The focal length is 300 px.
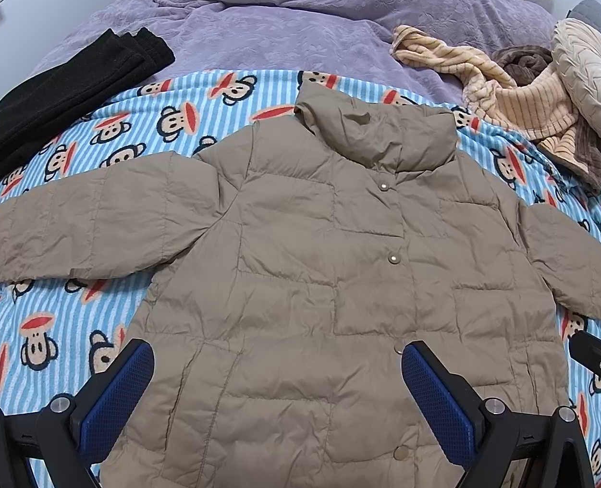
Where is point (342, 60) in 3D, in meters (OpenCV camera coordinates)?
(0.094, -0.379, 0.527)

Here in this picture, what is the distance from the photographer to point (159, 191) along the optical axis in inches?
12.74

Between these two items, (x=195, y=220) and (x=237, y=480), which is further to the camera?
(x=195, y=220)

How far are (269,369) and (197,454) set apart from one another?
108 mm

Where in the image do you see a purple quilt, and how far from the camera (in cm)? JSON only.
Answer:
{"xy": [321, 25], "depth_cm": 57.0}

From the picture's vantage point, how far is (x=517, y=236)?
347 millimetres

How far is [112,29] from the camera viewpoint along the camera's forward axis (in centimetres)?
57.0

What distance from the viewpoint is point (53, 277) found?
10.96 inches

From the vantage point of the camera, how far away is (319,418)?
0.224m

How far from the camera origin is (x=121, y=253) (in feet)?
0.941

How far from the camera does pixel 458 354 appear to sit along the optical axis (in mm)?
266

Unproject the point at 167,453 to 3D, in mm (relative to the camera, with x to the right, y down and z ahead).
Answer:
(-119, 194, 203)

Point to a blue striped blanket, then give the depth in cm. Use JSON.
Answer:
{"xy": [33, 313], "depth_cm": 26.5}

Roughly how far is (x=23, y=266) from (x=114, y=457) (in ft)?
0.956

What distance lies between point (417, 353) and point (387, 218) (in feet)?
0.894

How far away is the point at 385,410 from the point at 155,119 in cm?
50.7

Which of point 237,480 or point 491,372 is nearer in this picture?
point 237,480

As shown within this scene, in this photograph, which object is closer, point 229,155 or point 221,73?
point 229,155

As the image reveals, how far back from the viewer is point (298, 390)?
233mm
